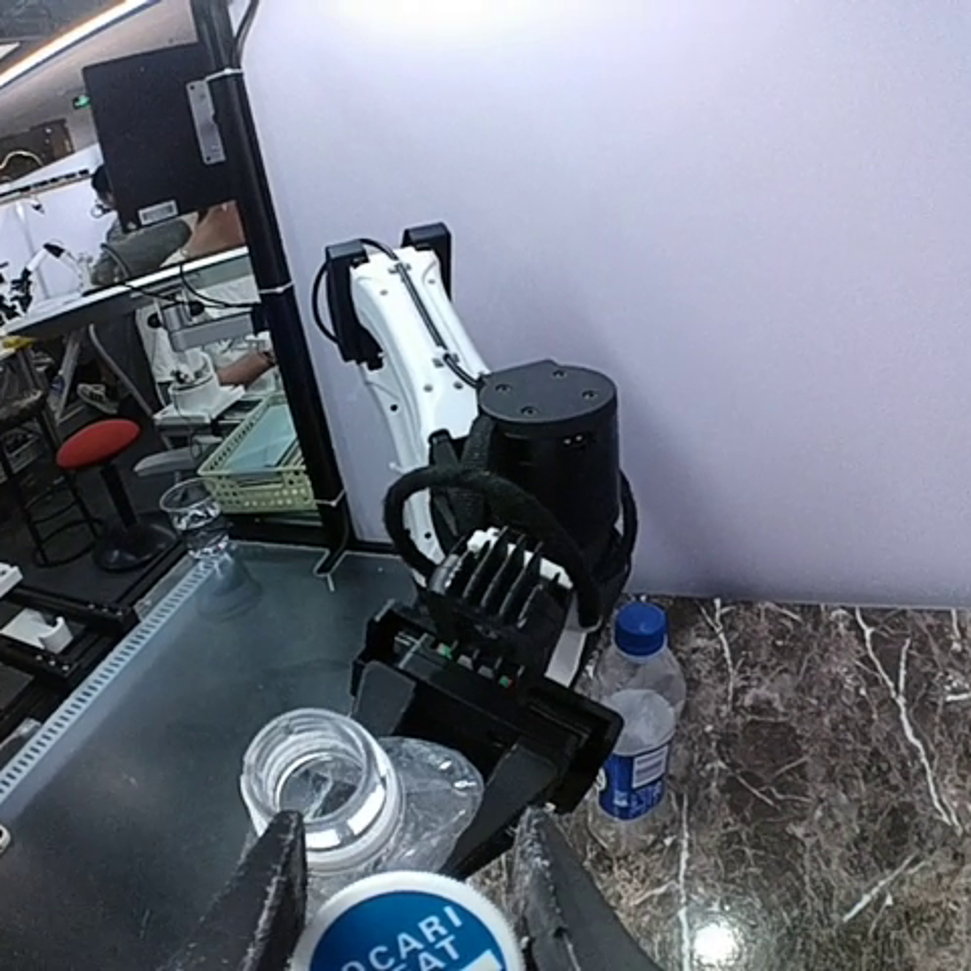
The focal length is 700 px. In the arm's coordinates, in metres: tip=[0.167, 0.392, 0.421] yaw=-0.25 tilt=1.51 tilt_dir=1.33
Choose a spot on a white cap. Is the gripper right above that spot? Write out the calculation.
White cap: at (409, 933)
Where the gripper would land: below the image
Error right in the image ≈ 0.000 m
Error up in the image ≈ -0.016 m, after correcting for the viewing angle (in raw pixels, the point is above the landing spot)
Image right, in the arm's axes = (cos(yaw), sin(yaw)) = (cos(-0.25), sin(-0.25)) = (0.969, -0.247)
Image up, in the arm's axes = (-sin(yaw), cos(yaw)) = (0.247, 0.969)
Move = error right × image right + error up × image up = 0.000 × (0.969, -0.247) + (-0.016) × (0.247, 0.969) = (-0.004, -0.016) m
Goal = tip + move = (0.167, 0.392) + (-0.004, -0.016) = (0.163, 0.376) m
Distance to move = √((-0.004)² + (-0.016)²) = 0.016 m
Lined up (within 0.02 m)? 0.016 < 0.02, so yes
